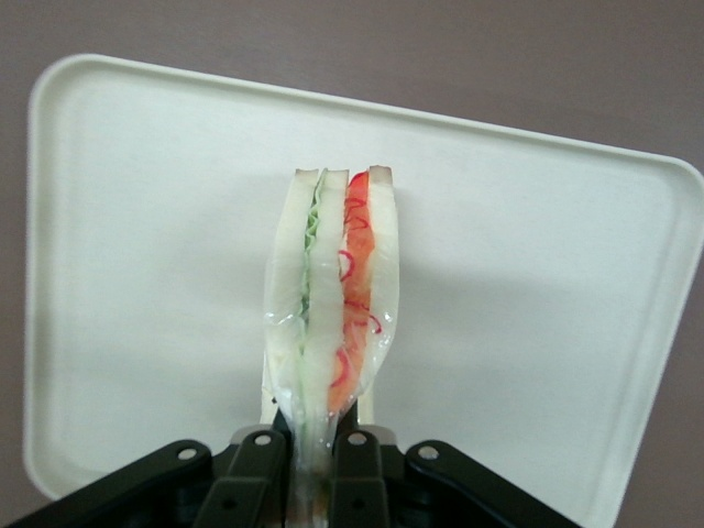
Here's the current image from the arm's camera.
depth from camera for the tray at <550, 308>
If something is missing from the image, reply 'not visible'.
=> 261 mm
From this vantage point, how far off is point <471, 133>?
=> 239 mm
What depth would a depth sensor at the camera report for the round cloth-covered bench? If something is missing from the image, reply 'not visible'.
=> not visible
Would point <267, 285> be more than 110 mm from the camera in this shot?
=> Yep
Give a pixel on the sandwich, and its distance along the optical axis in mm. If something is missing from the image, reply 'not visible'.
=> <333, 303>, 136 mm
